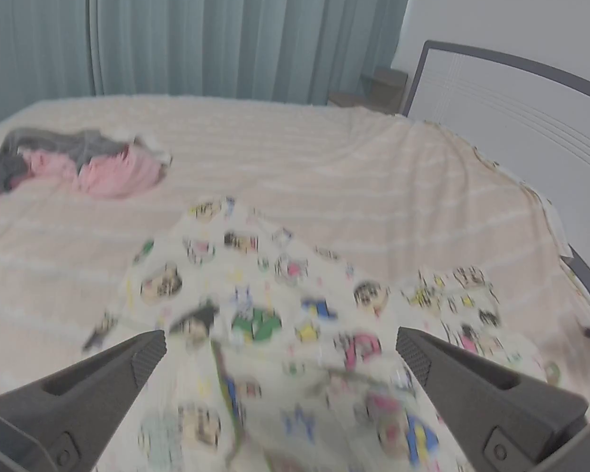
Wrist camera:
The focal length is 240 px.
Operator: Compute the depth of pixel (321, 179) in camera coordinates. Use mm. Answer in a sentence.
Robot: The camera is separated from pixel (321, 179) by 509 mm.
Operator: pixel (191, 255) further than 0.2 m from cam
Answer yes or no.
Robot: Yes
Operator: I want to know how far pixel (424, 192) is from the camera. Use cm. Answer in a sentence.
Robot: Pixel (424, 192) is at a depth of 48.7 cm.
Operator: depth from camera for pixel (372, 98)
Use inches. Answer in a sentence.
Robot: Seen from the camera, pixel (372, 98) lies at a depth of 52.1 in.
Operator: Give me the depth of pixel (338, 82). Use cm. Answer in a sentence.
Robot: Along the camera's viewing axis, pixel (338, 82) is 135.9 cm out.
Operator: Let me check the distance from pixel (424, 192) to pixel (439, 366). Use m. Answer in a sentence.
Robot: The vector from pixel (424, 192) to pixel (439, 366) has a length of 0.497 m.
